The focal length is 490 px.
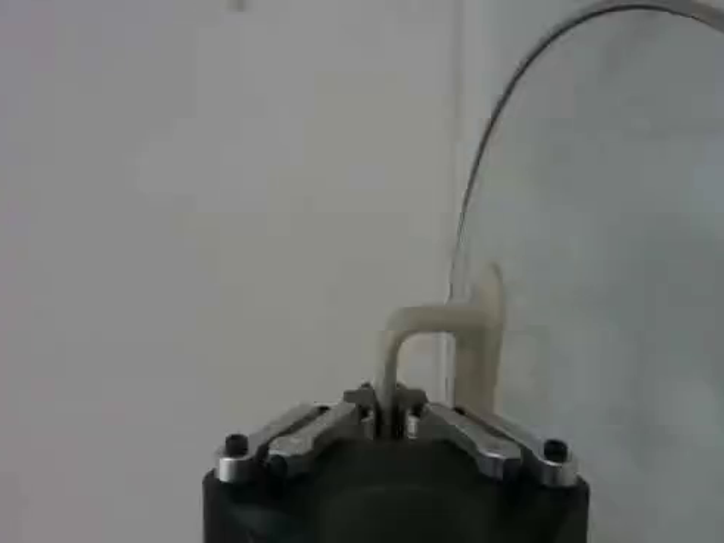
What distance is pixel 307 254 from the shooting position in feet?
1.917

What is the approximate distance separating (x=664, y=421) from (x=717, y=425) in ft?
0.107

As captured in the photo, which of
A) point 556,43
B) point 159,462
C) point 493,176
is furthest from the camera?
point 159,462

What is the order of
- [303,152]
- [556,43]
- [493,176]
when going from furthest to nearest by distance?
[303,152] > [493,176] > [556,43]

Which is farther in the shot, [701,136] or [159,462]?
[159,462]

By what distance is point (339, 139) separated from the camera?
556 millimetres

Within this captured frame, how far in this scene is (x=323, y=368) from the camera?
0.617m

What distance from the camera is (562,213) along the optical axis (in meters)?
0.322

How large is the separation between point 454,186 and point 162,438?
491 millimetres

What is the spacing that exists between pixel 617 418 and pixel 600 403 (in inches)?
0.68

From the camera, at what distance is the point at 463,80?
0.538 metres

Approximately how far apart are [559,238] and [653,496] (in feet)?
0.527

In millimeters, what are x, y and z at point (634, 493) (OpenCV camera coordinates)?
(143, 116, 254)

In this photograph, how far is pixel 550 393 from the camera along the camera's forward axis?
35.3 centimetres

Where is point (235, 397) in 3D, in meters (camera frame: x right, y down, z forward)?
(-0.163, 0.162, 0.622)

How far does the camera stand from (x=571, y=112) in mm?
305

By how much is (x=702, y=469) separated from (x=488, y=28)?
396mm

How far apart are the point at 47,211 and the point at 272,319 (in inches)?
11.20

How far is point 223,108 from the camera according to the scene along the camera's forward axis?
21.38 inches

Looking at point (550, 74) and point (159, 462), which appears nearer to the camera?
point (550, 74)

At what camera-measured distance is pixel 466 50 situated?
525 mm

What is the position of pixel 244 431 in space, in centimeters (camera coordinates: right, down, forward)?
(-15.4, 20.8, 63.1)

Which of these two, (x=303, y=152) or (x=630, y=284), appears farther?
(x=303, y=152)
